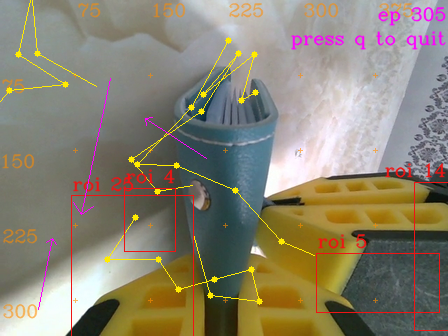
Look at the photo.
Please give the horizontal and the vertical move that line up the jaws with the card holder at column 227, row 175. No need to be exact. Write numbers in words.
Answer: right: zero centimetres, then up: five centimetres
